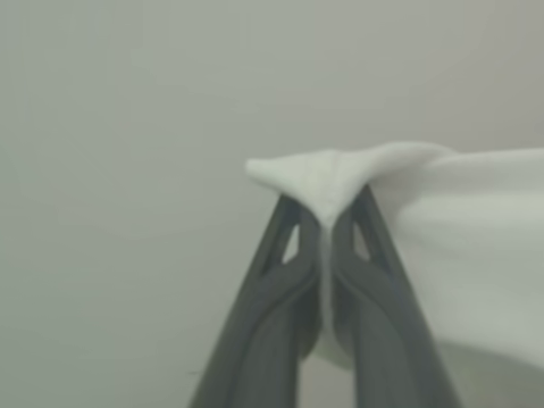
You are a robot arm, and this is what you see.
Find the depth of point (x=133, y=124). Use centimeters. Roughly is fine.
44 centimeters.

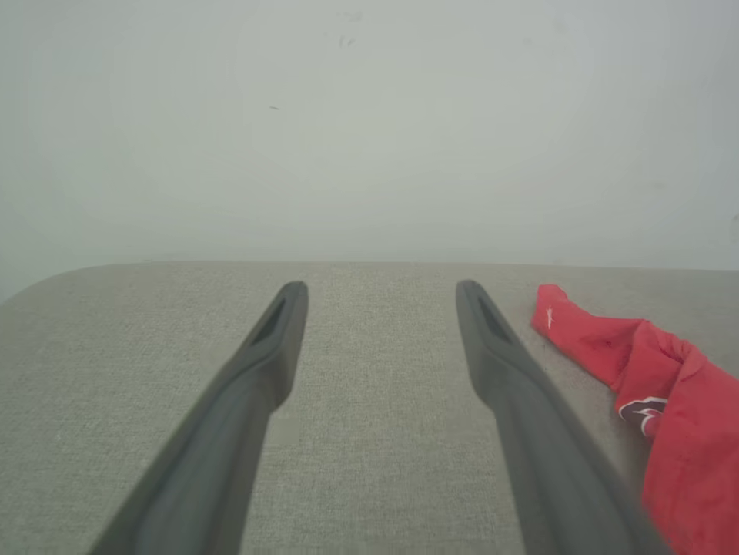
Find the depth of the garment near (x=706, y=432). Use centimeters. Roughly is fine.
20 centimeters.

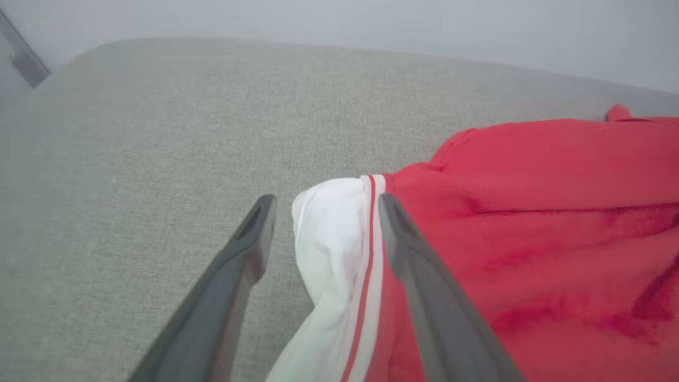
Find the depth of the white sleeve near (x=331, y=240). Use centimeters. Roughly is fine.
16 centimeters.

